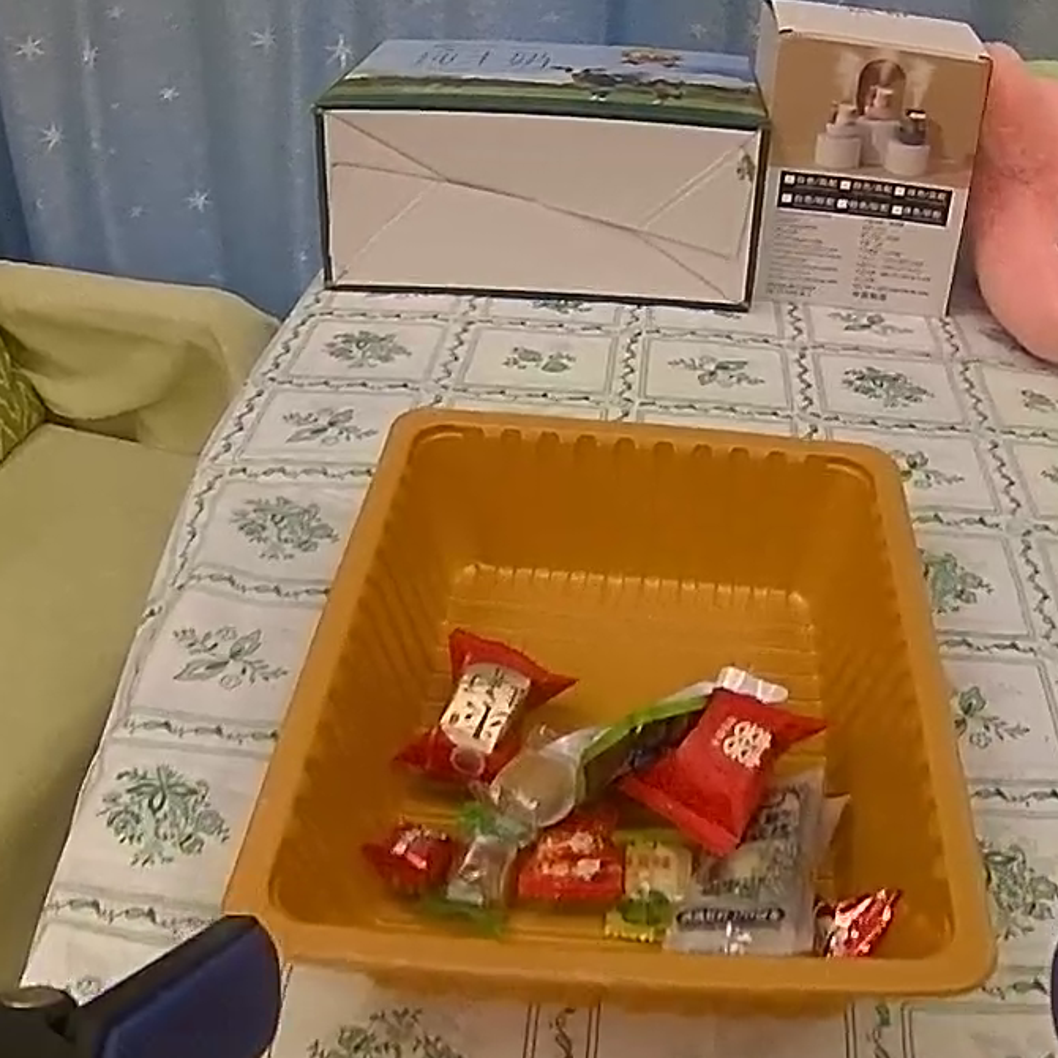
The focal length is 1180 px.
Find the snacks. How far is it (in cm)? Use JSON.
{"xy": [725, 771], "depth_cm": 39.1}
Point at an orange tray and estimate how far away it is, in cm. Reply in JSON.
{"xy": [864, 656], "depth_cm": 45.0}
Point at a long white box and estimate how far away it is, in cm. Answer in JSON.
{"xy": [536, 190], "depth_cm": 68.3}
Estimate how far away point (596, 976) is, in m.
0.303
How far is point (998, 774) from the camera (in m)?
0.456
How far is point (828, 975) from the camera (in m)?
0.306
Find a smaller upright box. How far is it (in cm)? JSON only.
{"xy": [867, 158], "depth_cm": 68.7}
